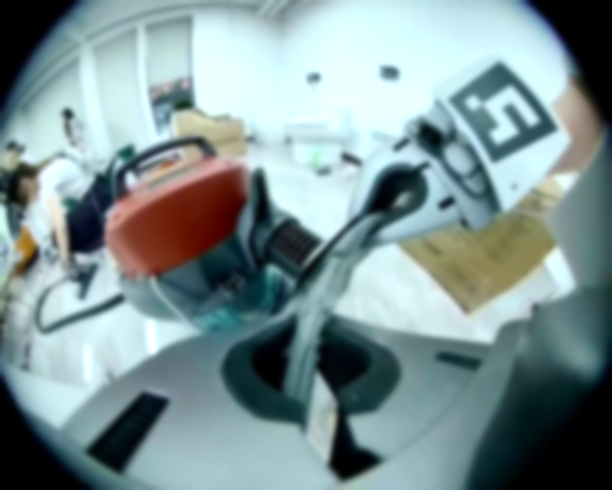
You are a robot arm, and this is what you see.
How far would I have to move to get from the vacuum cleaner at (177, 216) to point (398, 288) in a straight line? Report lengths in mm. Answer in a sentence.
That's roughly 685 millimetres.
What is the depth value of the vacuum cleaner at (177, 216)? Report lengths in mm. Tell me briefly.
Estimated at 94 millimetres.
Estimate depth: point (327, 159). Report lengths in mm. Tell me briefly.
Roughly 1468 millimetres.
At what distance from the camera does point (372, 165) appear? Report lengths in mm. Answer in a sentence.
I'd estimate 120 millimetres.
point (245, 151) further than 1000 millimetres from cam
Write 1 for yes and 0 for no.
1
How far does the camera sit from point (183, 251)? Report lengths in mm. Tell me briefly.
Somewhere near 107 millimetres.
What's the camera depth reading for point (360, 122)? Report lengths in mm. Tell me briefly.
1276 millimetres.
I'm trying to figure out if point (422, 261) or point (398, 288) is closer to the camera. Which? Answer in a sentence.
Point (398, 288) sits closer.
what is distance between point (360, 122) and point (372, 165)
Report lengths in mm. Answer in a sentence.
That's roughly 1814 millimetres.
